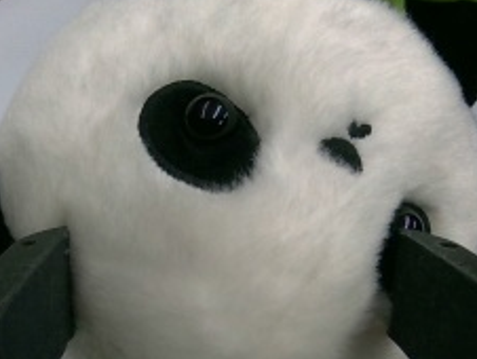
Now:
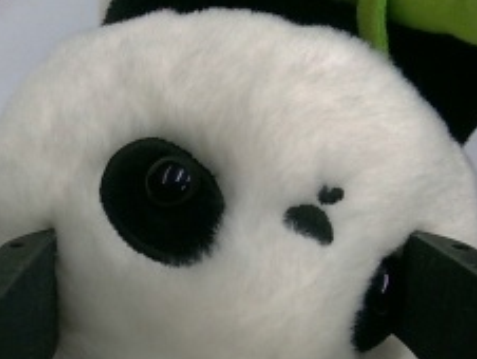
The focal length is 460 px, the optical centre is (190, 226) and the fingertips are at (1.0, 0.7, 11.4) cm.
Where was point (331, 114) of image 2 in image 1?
[361, 56]
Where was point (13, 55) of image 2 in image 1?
[23, 43]
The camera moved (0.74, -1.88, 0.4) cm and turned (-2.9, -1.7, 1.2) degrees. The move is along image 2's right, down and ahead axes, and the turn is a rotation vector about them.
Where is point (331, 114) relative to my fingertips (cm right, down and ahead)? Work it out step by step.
In image 1: (361, 56)
Lens distortion: small
Without the rotation = (361, 56) rotated by (2.9, 1.7, -1.2) degrees = (376, 23)
Shift in y = 23 - 114 = -91 px
Pixels from centre = 23 - 226 = -203 px
Depth = (focal length · move down - pixels from centre · move ahead) / shift = (460 · (-1.88) - (-203) · 0.4) / (-91) = (-864.8 - (-81.2)) / (-91) = -783.6 / (-91) = 8.6 cm
Right of the camera = (x - centre x) · depth / focal length = (331 - 190) · 8.6 / 460 = 2.6 cm
Down from the camera = (y - centre y) · depth / focal length = (114 - 226) · 8.6 / 460 = -2.1 cm
From the fingertips = (right, down, depth) - fingertips = (2.6, -2.1, 8.6) - (1.0, 0.7, 11.4) = (1.6, -2.8, -2.8) cm
Between the fingers? no
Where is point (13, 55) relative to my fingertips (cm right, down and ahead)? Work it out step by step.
In image 1: (23, 43)
Lens distortion: small
Without the rotation = (23, 43) rotated by (2.9, 1.7, -1.2) degrees = (31, 21)
Shift in y = 21 - 55 = -34 px
Pixels from centre = 21 - 226 = -205 px
Depth = (focal length · move down - pixels from centre · move ahead) / shift = (460 · (-1.88) - (-205) · 0.4) / (-34) = (-864.8 - (-82)) / (-34) = -782.8 / (-34) = 23.0 cm
Right of the camera = (x - centre x) · depth / focal length = (13 - 190) · 23.0 / 460 = -8.8 cm
Down from the camera = (y - centre y) · depth / focal length = (55 - 226) · 23.0 / 460 = -8.6 cm
From the fingertips = (right, down, depth) - fingertips = (-8.8, -8.6, 23.0) - (1.0, 0.7, 11.4) = (-9.8, -9.3, 11.6) cm
Between the fingers? no
